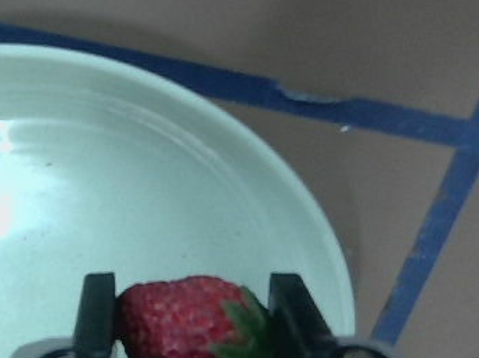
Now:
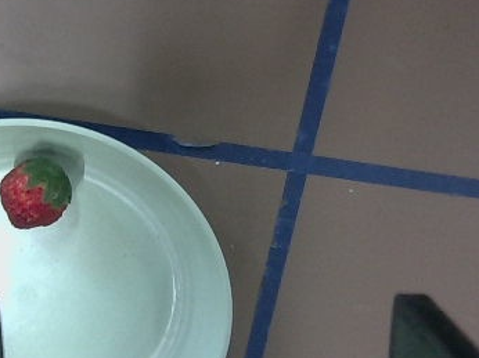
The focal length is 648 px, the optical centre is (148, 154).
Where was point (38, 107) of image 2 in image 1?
[59, 20]
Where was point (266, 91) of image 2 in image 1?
[447, 19]
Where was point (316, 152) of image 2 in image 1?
out of view
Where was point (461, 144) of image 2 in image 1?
out of view
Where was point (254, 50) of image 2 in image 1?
out of view
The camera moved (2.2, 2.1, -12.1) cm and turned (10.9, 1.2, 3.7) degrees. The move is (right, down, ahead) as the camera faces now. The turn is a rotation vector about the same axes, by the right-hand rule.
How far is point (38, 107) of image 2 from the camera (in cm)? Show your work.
Match in image 1: (59, 20)
Lens distortion: small
Corrected for the turn = (59, 20) rotated by (-10.9, -1.2, -3.7) degrees = (43, 151)
Parallax in y = 151 - 107 = 44 px
Pixels from centre = 151 - 154 = -3 px
Depth = (focal length · move down - pixels from centre · move ahead) / parallax = (648 · 2.1 - (-3) · (-12.1)) / 44 = (1360.8 - 36.3) / 44 = 1324.5 / 44 = 30.1 cm
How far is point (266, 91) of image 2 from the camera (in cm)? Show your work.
Match in image 1: (447, 19)
Lens distortion: small
Corrected for the turn = (447, 19) rotated by (-10.9, -1.2, -3.7) degrees = (419, 127)
Parallax in x = 419 - 266 = 153 px
Pixels from centre = 419 - 148 = 271 px
Depth = (focal length · move right - pixels from centre · move ahead) / parallax = (648 · 2.2 - 271 · (-12.1)) / 153 = (1425.6 - (-3279.1)) / 153 = 4704.7 / 153 = 30.7 cm
